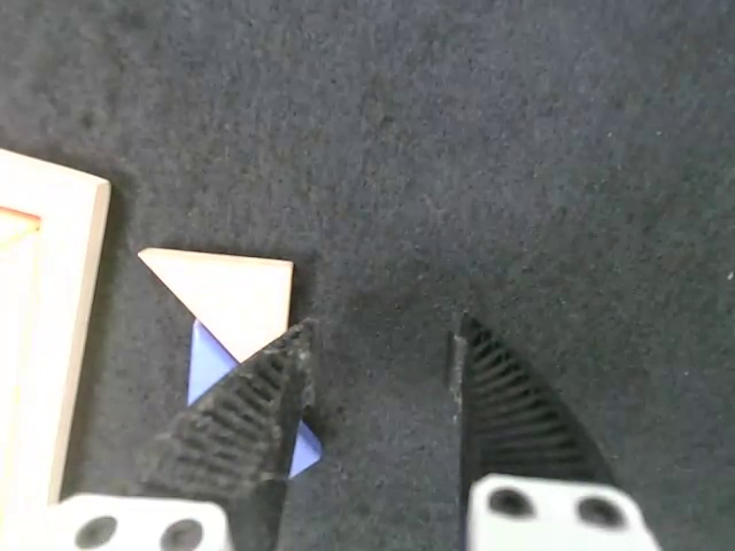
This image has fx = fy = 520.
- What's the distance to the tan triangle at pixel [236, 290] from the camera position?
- Somewhere near 5 in.
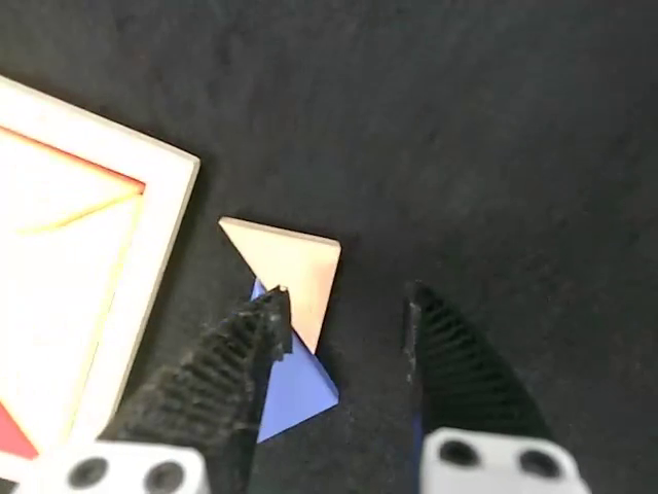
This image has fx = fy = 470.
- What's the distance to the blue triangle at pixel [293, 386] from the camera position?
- Somewhere near 6 in.
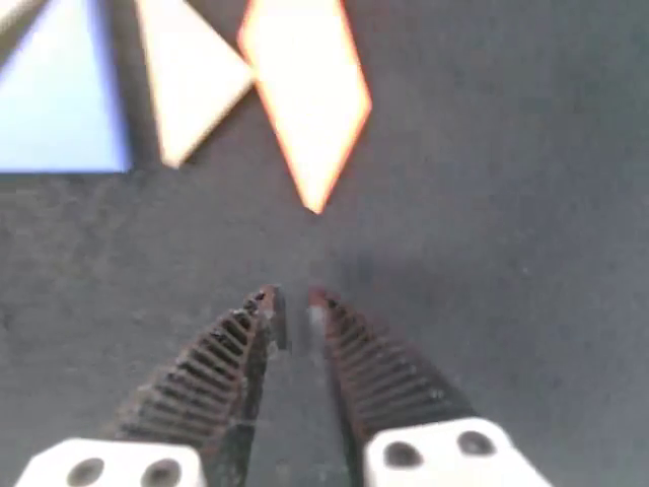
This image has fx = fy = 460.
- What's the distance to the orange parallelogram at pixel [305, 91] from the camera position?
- Somewhere near 5 in.
